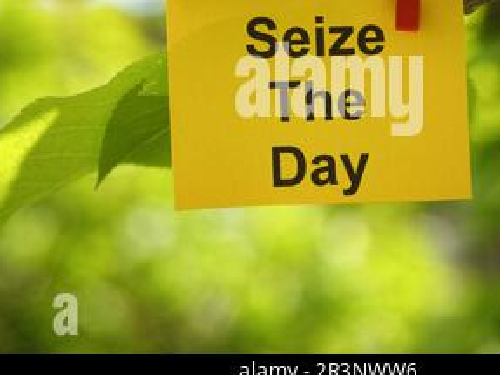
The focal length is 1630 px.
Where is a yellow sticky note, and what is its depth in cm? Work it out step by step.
Pixel: (317, 98)
Endpoints: (171, 98), (464, 102)
Size in the image = √((464 − 171)² + (102 − 98)²) = 293 px
Physical size ≈ 6.6 cm
Depth = focal length × physical size ÷ size in the image = 1630 × 6.6 ÷ 293 = 36.7 cm
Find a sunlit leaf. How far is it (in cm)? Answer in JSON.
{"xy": [47, 147], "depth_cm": 37.3}
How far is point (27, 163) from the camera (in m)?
0.375
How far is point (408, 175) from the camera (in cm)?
36.9
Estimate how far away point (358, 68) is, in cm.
36.6
